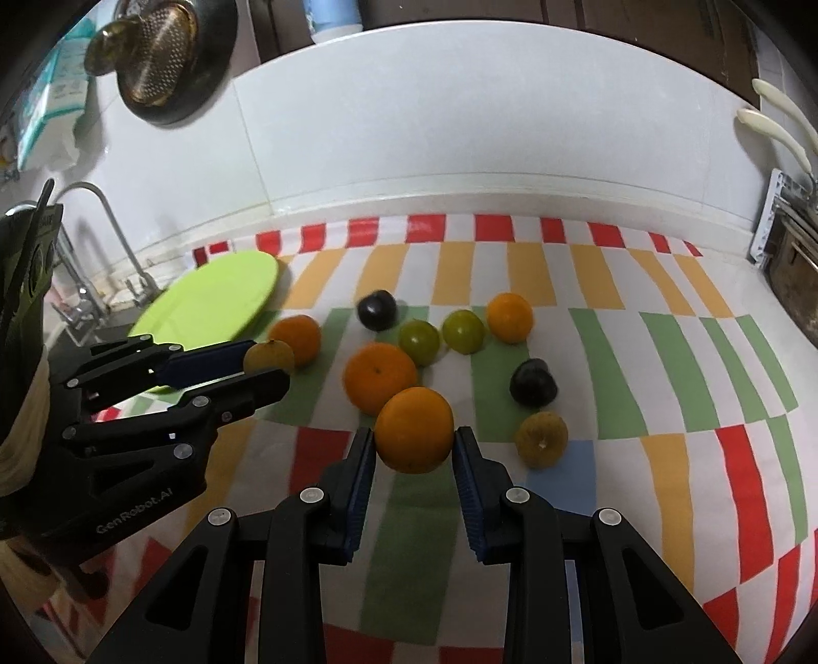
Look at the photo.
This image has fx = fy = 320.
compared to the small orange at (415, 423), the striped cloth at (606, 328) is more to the right in this shot.
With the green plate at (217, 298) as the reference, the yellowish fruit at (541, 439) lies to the right in the picture.
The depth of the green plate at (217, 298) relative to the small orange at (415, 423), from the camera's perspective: farther.
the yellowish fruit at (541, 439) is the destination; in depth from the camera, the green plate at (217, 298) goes closer
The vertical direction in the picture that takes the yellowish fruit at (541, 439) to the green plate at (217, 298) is up.
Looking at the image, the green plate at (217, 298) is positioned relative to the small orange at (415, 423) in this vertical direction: up.
